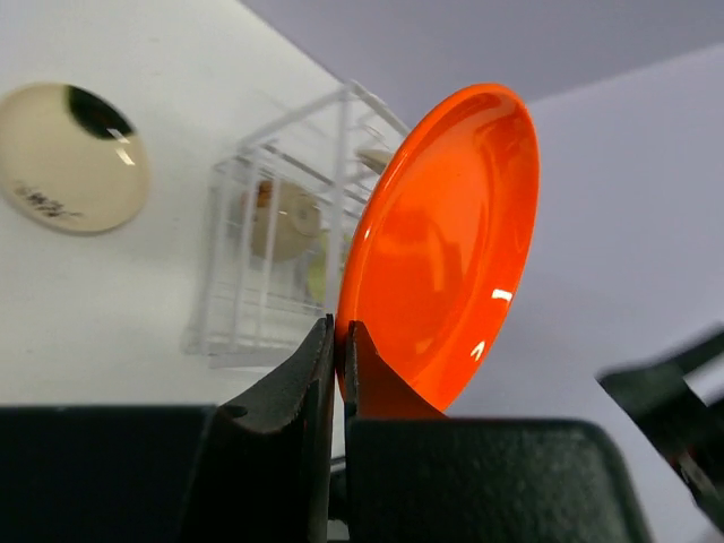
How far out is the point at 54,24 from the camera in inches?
18.12

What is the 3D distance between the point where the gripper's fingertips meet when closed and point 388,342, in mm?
52

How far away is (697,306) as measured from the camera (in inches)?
28.06

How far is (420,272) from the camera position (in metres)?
0.204

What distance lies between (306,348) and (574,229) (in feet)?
2.785

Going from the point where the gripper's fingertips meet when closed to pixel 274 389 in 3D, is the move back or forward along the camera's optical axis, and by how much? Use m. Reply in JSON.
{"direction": "back", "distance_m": 0.062}

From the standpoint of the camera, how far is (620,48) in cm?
76.7

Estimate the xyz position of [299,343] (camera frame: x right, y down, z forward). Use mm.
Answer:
(-98, 111, 712)

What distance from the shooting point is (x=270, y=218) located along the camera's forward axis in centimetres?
56.1

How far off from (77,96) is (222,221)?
212mm

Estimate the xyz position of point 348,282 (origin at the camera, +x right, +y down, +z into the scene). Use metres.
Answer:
(-0.003, 0.002, 0.134)

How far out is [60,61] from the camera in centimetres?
46.1

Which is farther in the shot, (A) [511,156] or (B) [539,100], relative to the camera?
(B) [539,100]

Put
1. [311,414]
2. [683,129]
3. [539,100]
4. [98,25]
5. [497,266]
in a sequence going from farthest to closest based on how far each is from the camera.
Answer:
[539,100] → [683,129] → [98,25] → [497,266] → [311,414]

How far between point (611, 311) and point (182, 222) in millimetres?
723

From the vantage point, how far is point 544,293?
858 mm

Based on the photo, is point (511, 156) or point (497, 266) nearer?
point (511, 156)

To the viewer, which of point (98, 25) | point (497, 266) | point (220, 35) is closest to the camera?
point (497, 266)

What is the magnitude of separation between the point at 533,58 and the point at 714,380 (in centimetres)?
61.4

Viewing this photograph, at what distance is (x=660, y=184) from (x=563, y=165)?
17.0 cm

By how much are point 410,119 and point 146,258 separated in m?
0.688

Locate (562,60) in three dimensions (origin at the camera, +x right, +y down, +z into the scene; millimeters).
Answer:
(369, -390, 801)

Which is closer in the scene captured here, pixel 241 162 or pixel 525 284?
pixel 241 162

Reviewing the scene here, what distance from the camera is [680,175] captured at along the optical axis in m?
0.751

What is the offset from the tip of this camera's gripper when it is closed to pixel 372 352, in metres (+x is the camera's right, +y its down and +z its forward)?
(0.009, 0.002, -0.039)

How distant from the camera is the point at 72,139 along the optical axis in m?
0.463

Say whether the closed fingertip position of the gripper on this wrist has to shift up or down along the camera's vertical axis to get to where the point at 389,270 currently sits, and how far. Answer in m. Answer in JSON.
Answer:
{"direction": "up", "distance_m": 0.019}
